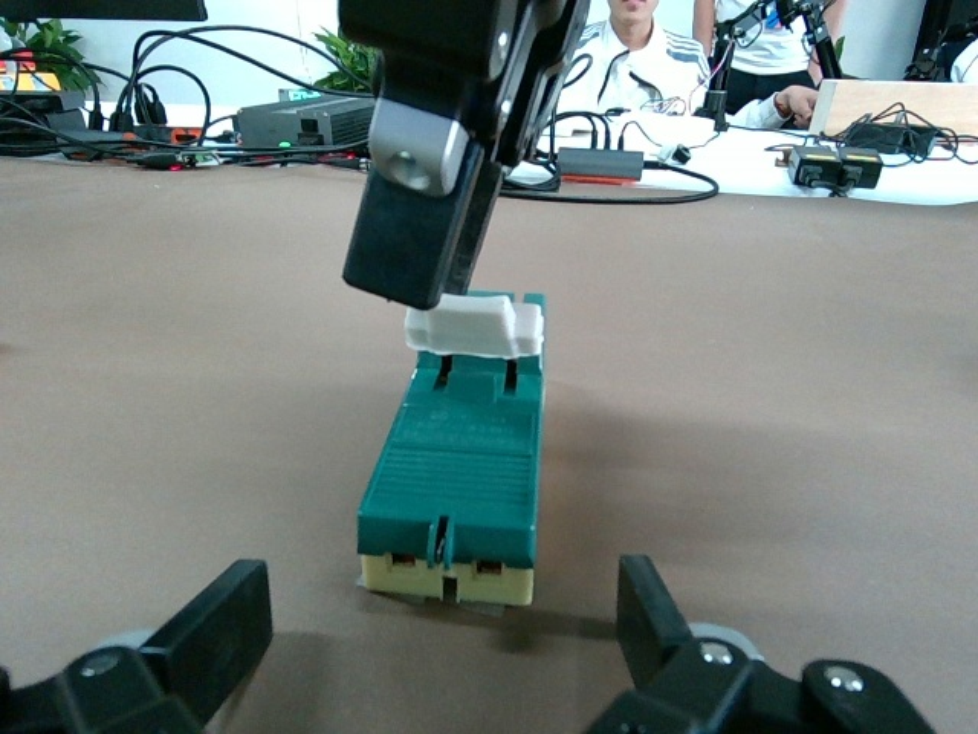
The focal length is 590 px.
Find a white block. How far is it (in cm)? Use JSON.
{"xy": [476, 326], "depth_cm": 17.8}
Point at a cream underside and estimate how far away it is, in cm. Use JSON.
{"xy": [440, 574], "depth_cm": 14.9}
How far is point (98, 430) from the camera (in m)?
0.217
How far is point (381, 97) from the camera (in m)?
0.131
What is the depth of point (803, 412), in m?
0.239
